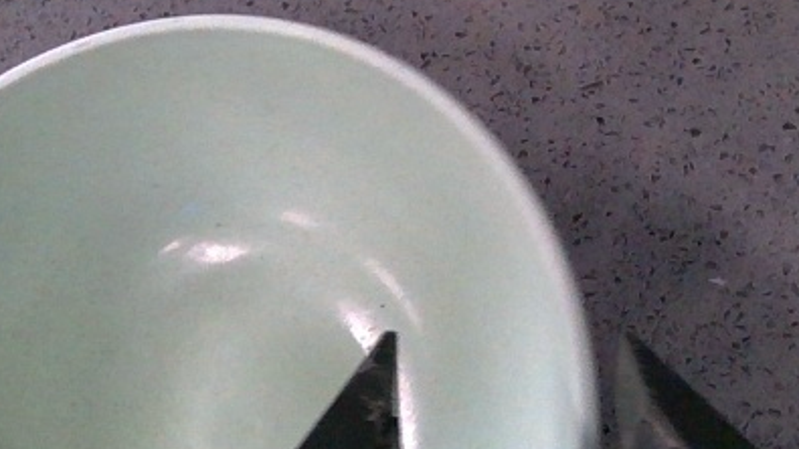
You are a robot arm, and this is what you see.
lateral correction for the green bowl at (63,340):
left
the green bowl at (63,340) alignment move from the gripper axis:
left 0.087 m, down 0.049 m
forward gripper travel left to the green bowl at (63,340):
0.057 m
